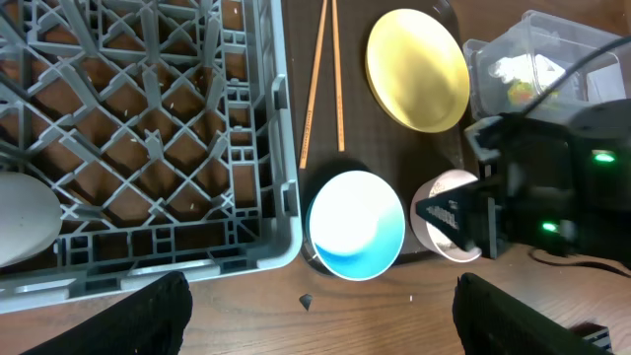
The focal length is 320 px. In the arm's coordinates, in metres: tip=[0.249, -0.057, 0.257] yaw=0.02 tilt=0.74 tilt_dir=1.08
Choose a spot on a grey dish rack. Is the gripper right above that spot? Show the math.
Grey dish rack: pixel (238, 238)
Where the gripper would land: (215, 250)
Gap right in the picture ≈ 0.023 m
Gap up in the picture ≈ 0.013 m
Picture right, in the arm's axes = (cos(yaw), sin(yaw)) = (cos(0.02), sin(0.02)) = (1.000, 0.020)
Picture up, in the arm's axes = (-sin(yaw), cos(yaw)) = (-0.020, 1.000)
Move = gap right × picture right + gap up × picture up = 0.023 × (1.000, 0.020) + 0.013 × (-0.020, 1.000) = (0.023, 0.013) m
Goal = tip + move = (0.249, -0.057) + (0.023, 0.013) = (0.272, -0.044) m
Length of the move = √(0.023² + 0.013²) = 0.026 m
Lined up (within 0.02 m)? 0.026 ≥ 0.02, so no
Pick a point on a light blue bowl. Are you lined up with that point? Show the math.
Light blue bowl: pixel (356, 217)
Where the gripper would land: (215, 250)
Gap right in the picture ≈ 0.168 m
Gap up in the picture ≈ 0.039 m
Picture right, in the arm's axes = (cos(yaw), sin(yaw)) = (cos(0.02), sin(0.02)) = (1.000, 0.020)
Picture up, in the arm's axes = (-sin(yaw), cos(yaw)) = (-0.020, 1.000)
Move = gap right × picture right + gap up × picture up = 0.168 × (1.000, 0.020) + 0.039 × (-0.020, 1.000) = (0.167, 0.042) m
Goal = tip + move = (0.249, -0.057) + (0.167, 0.042) = (0.416, -0.015) m
Length of the move = √(0.167² + 0.042²) = 0.172 m
Lined up (within 0.02 m)? 0.172 ≥ 0.02, so no
